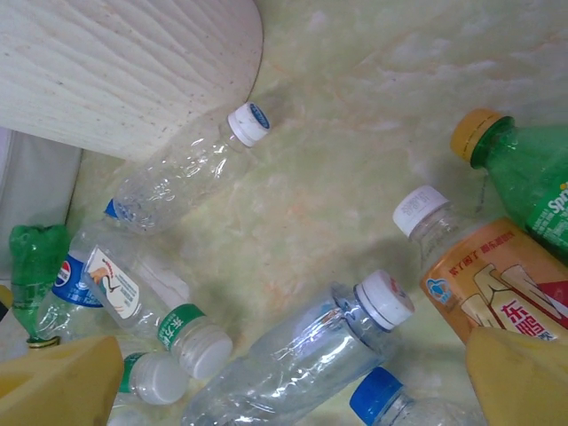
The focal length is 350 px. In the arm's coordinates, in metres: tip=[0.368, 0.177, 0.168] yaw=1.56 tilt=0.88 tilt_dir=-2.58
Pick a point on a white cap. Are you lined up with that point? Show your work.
White cap: at (385, 300)
Going straight down, the gripper lands at: (426, 324)
Error right in the picture ≈ -0.010 m
Error up in the picture ≈ 0.014 m
Picture right, in the arm's axes = (cos(yaw), sin(yaw)) = (cos(1.56), sin(1.56)) = (0.011, 1.000)
Picture up, in the arm's axes = (-sin(yaw), cos(yaw)) = (-1.000, 0.011)
Move = error right · picture right + error up · picture up = -0.010 · (0.011, 1.000) + 0.014 · (-1.000, 0.011) = (-0.014, -0.010) m
New position = tip + move = (0.368, 0.177) + (-0.014, -0.010) = (0.354, 0.167) m
Distance to move = √((-0.014)² + (-0.010)²) = 0.017 m
Lined up (within 0.02 m)? 0.017 < 0.02, so yes
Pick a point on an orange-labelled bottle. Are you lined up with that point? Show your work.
Orange-labelled bottle: at (497, 275)
Going straight down, the gripper lands at: (426, 324)
Error right in the picture ≈ 0.046 m
Error up in the picture ≈ 0.022 m
Picture right, in the arm's axes = (cos(yaw), sin(yaw)) = (cos(1.56), sin(1.56)) = (0.011, 1.000)
Picture up, in the arm's axes = (-sin(yaw), cos(yaw)) = (-1.000, 0.011)
Move = error right · picture right + error up · picture up = 0.046 · (0.011, 1.000) + 0.022 · (-1.000, 0.011) = (-0.021, 0.046) m
New position = tip + move = (0.368, 0.177) + (-0.021, 0.046) = (0.347, 0.223) m
Distance to move = √((-0.021)² + 0.046²) = 0.051 m
Lined up (within 0.02 m)? 0.051 ≥ 0.02, so no
